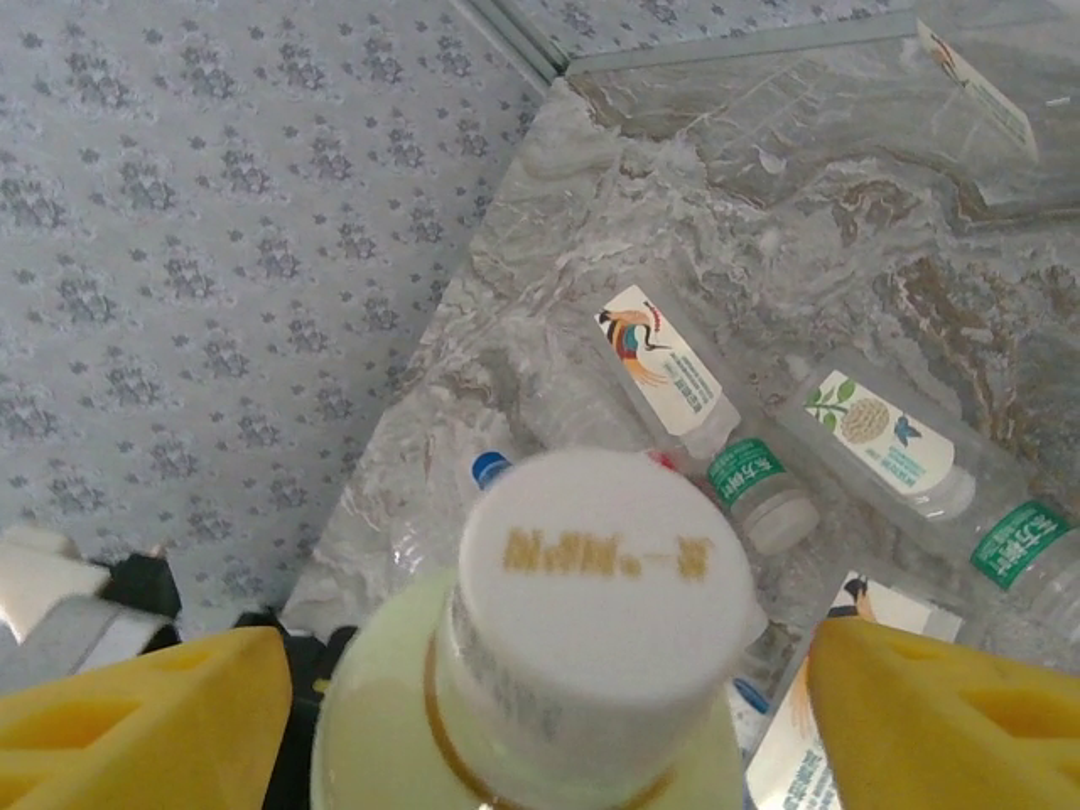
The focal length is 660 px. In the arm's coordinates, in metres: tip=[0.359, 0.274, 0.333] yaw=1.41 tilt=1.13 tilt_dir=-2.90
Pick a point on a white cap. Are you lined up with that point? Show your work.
White cap: pixel (610, 566)
Going straight down, the gripper lands at: (987, 747)
Gap right in the image ≈ 0.027 m, after correcting for the viewing angle (in raw pixels, the point is left of the landing spot)
Gap up in the image ≈ 0.001 m
Image right, in the arm's axes = (cos(yaw), sin(yaw)) = (cos(1.41), sin(1.41)) = (0.160, 0.987)
Image up, in the arm's axes = (-sin(yaw), cos(yaw)) = (-0.987, 0.160)
Move = gap right * image right + gap up * image up = 0.027 * (0.160, 0.987) + 0.001 * (-0.987, 0.160) = (0.003, 0.027) m
Goal = tip + move = (0.359, 0.274) + (0.003, 0.027) = (0.362, 0.301) m
Length of the move = sqrt(0.003^2 + 0.027^2) = 0.027 m
Lined up (within 0.02 m)? 0.027 >= 0.02, so no
